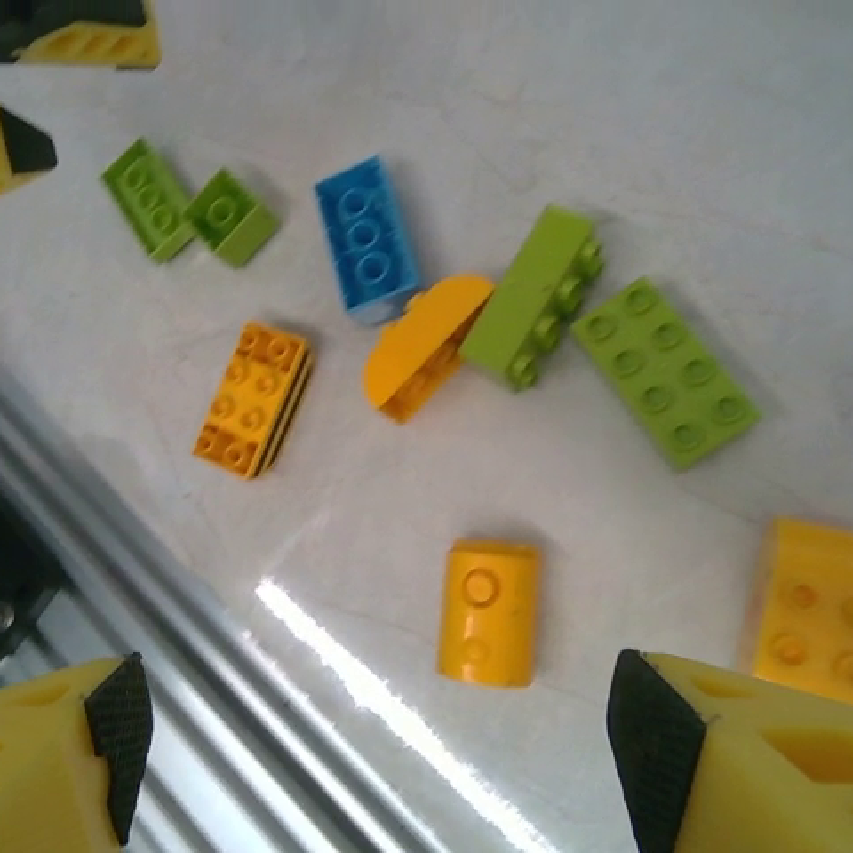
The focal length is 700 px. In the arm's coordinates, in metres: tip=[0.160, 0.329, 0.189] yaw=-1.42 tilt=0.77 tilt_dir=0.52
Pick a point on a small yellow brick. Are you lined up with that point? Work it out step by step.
Small yellow brick: pixel (491, 610)
Spot straight below the gripper: (531, 637)
Gap right in the image ≈ -0.012 m
Gap up in the image ≈ 0.009 m
Image right, in the arm's axes = (cos(yaw), sin(yaw)) = (cos(-1.42), sin(-1.42)) = (0.150, -0.989)
Image up, in the arm's axes = (-sin(yaw), cos(yaw)) = (0.989, 0.150)
Move = gap right × image right + gap up × image up = -0.012 × (0.150, -0.989) + 0.009 × (0.989, 0.150) = (0.007, 0.013) m
Target = tip + move = (0.160, 0.329) + (0.007, 0.013) = (0.167, 0.342) m
Distance to move = √(0.007² + 0.013²) = 0.015 m
Lined up (within 0.02 m)? 0.015 < 0.02, so yes
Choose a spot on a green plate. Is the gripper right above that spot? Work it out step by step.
Green plate: pixel (663, 372)
Spot straight below the gripper: (531, 637)
Gap right in the image ≈ 0.051 m
Gap up in the image ≈ 0.087 m
Image right, in the arm's axes = (cos(yaw), sin(yaw)) = (cos(-1.42), sin(-1.42)) = (0.150, -0.989)
Image up, in the arm's axes = (-sin(yaw), cos(yaw)) = (0.989, 0.150)
Move = gap right × image right + gap up × image up = 0.051 × (0.150, -0.989) + 0.087 × (0.989, 0.150) = (0.094, -0.037) m
Target = tip + move = (0.160, 0.329) + (0.094, -0.037) = (0.254, 0.292) m
Distance to move = √(0.094² + (-0.037)²) = 0.101 m
Lined up (within 0.02 m)? 0.101 ≥ 0.02, so no
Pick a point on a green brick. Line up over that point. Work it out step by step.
Green brick: pixel (530, 295)
Spot straight below the gripper: (531, 637)
Gap right in the image ≈ 0.009 m
Gap up in the image ≈ 0.117 m
Image right, in the arm's axes = (cos(yaw), sin(yaw)) = (cos(-1.42), sin(-1.42)) = (0.150, -0.989)
Image up, in the arm's axes = (-sin(yaw), cos(yaw)) = (0.989, 0.150)
Move = gap right × image right + gap up × image up = 0.009 × (0.150, -0.989) + 0.117 × (0.989, 0.150) = (0.117, 0.009) m
Target = tip + move = (0.160, 0.329) + (0.117, 0.009) = (0.277, 0.338) m
Distance to move = √(0.117² + 0.009²) = 0.117 m
Already lined up (within 0.02 m)? 0.117 ≥ 0.02, so no
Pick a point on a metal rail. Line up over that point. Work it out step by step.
Metal rail: pixel (128, 589)
Spot straight below the gripper: (531, 637)
Gap right in the image ≈ -0.185 m
Gap up in the image ≈ 0.019 m
Image right, in the arm's axes = (cos(yaw), sin(yaw)) = (cos(-1.42), sin(-1.42)) = (0.150, -0.989)
Image up, in the arm's axes = (-sin(yaw), cos(yaw)) = (0.989, 0.150)
Move = gap right × image right + gap up × image up = -0.185 × (0.150, -0.989) + 0.019 × (0.989, 0.150) = (-0.009, 0.186) m
Target = tip + move = (0.160, 0.329) + (-0.009, 0.186) = (0.151, 0.515) m
Distance to move = √((-0.009)² + 0.186²) = 0.186 m
Already lined up (within 0.02 m)? 0.186 ≥ 0.02, so no
